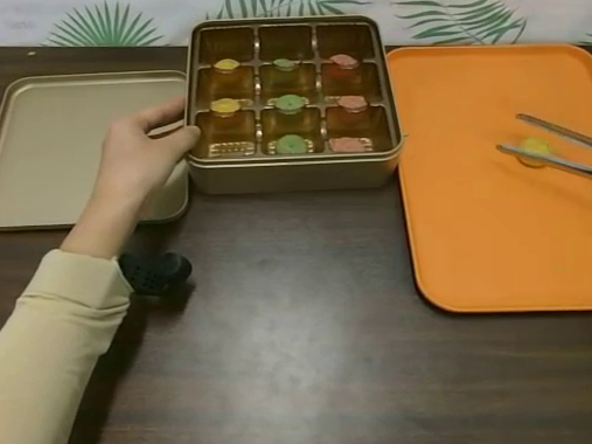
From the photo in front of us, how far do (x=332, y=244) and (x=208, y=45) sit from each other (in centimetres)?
25.4

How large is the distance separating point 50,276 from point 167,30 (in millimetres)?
347

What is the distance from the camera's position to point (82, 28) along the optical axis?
56.8cm

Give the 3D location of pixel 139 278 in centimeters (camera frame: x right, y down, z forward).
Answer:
(-10.8, 4.3, 38.8)

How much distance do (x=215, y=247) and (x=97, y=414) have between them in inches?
6.30

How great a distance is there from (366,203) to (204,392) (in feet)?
0.712

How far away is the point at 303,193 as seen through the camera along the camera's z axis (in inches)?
19.64

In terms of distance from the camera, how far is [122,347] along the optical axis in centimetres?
43.0

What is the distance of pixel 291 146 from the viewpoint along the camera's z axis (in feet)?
1.655

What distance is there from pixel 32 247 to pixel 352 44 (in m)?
0.369

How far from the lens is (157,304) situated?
1.456 ft

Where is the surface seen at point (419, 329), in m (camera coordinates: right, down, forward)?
(0.094, 0.091, 0.442)

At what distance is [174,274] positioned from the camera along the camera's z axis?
40.5 centimetres

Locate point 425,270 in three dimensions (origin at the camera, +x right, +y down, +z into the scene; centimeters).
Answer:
(10.4, 4.2, 45.8)

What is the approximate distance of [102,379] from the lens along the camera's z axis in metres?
0.424

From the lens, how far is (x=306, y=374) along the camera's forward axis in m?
0.423

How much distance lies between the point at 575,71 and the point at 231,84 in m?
0.345

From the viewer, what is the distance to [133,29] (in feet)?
1.867
